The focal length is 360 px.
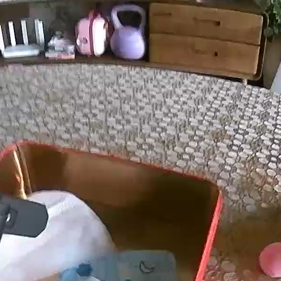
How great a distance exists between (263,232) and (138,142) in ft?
0.596

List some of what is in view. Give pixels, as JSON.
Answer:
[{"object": "white mesh cloth", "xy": [34, 257]}]

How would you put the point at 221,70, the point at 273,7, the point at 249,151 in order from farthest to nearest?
the point at 221,70
the point at 273,7
the point at 249,151

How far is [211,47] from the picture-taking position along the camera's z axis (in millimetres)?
1549

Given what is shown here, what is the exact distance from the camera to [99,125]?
453 mm

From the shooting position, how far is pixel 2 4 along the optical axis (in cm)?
169.3

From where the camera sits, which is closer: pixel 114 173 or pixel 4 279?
pixel 4 279

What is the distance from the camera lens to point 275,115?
50.5 cm

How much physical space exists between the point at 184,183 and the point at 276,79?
1503mm

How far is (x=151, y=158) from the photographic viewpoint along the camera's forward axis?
0.390 metres

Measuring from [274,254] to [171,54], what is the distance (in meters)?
1.433

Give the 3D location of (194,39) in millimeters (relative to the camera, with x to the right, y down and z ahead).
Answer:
(243, -458, 1543)

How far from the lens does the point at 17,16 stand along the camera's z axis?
5.787 ft

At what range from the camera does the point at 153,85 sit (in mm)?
576

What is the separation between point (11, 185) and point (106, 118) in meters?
0.198

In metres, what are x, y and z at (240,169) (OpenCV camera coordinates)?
(0.109, 0.029, 0.379)

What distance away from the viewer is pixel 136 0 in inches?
60.96

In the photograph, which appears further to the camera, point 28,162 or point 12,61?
point 12,61
